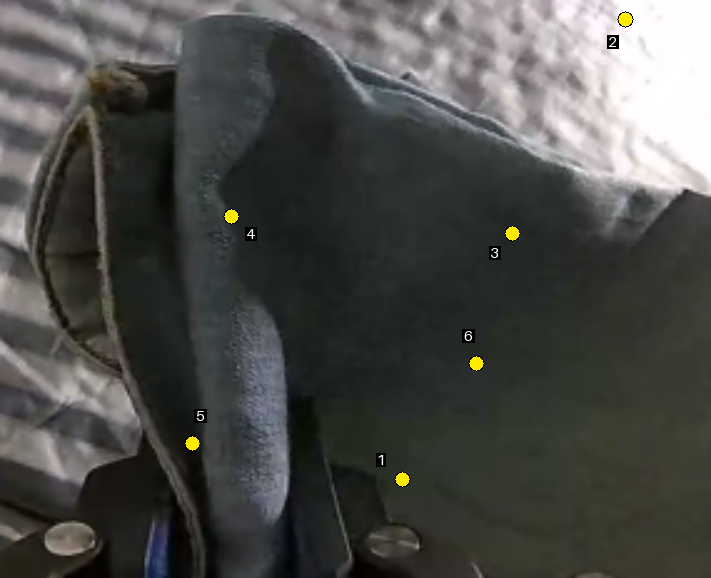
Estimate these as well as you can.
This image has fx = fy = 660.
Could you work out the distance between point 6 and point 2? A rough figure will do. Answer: 43 centimeters.
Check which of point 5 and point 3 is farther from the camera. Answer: Point 3.
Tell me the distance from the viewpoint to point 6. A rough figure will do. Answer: 15 centimeters.
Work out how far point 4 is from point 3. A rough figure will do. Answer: 6 centimeters.
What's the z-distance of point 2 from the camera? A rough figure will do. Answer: 47 centimeters.
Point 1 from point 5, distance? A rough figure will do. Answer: 7 centimeters.
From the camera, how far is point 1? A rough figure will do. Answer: 15 centimeters.
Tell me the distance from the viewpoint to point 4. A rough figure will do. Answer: 10 centimeters.
